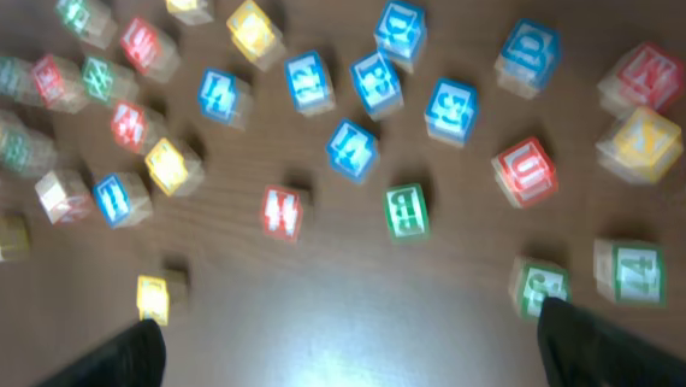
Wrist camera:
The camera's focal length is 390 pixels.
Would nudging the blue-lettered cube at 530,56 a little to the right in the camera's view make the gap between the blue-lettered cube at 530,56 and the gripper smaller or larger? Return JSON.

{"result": "larger"}

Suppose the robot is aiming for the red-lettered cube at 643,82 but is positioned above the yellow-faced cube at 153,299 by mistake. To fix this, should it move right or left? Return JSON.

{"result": "right"}

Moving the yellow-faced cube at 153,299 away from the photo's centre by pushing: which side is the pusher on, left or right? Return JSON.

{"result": "right"}

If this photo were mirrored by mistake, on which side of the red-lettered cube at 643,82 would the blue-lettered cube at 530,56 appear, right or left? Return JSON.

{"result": "right"}

